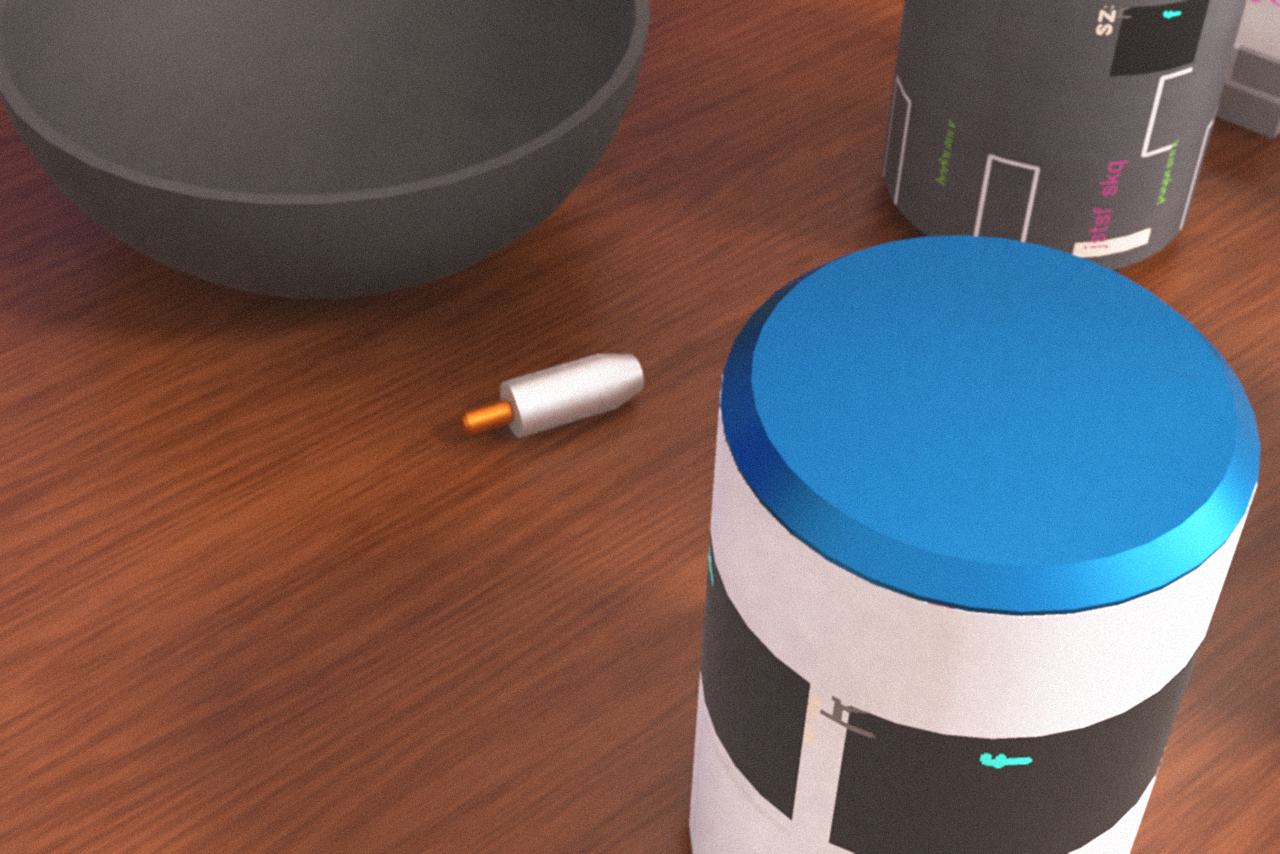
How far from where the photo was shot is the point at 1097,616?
248 mm

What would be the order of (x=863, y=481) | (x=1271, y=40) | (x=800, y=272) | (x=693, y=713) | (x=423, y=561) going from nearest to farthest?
(x=863, y=481) < (x=693, y=713) < (x=423, y=561) < (x=800, y=272) < (x=1271, y=40)

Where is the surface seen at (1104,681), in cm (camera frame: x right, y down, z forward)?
(6.1, 3.4, 25.9)

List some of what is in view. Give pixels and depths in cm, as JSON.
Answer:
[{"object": "plug", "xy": [558, 395], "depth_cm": 41.1}]

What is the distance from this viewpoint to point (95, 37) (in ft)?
1.54

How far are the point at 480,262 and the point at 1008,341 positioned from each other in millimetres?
205

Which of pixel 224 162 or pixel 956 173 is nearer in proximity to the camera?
pixel 956 173

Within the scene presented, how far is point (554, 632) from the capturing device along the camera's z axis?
0.38 m

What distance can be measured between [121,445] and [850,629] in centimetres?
20.8

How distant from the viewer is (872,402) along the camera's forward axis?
0.874 feet

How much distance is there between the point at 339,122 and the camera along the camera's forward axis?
0.49 meters

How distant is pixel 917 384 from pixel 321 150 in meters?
0.25

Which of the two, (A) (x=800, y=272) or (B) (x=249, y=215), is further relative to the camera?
(A) (x=800, y=272)

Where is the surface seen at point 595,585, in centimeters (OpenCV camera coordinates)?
(-0.9, 3.1, 38.8)

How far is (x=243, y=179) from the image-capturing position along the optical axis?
0.47 meters

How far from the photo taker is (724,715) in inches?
11.70

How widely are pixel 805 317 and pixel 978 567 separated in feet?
0.17

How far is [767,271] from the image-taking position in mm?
459
